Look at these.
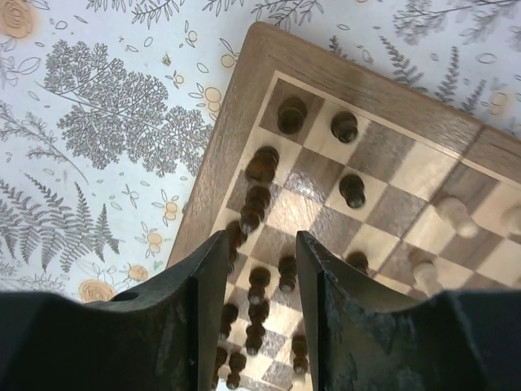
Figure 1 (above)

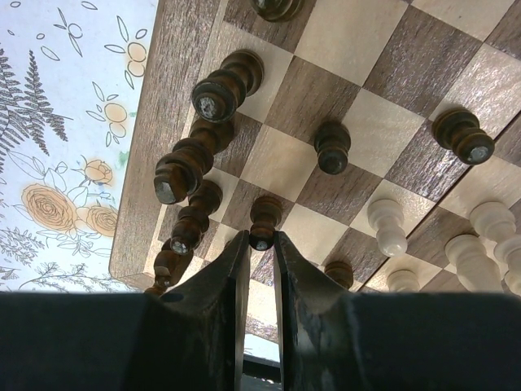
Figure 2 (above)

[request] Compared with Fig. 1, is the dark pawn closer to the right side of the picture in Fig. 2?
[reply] no
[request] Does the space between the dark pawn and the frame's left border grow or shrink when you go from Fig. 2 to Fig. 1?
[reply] grow
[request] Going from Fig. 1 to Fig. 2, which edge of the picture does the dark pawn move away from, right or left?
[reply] right
